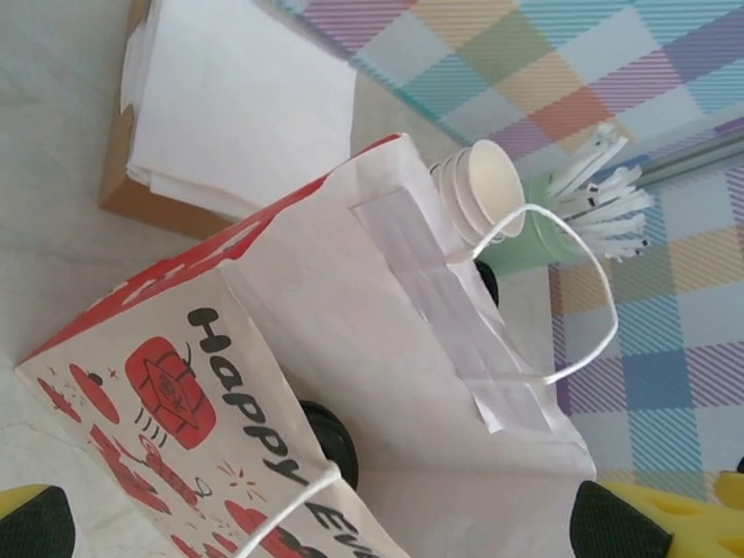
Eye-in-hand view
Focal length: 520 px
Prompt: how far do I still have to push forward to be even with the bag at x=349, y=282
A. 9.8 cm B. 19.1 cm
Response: B.

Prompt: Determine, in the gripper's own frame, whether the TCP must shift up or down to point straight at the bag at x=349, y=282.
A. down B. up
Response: A.

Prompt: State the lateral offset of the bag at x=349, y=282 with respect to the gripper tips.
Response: right by 1.7 cm

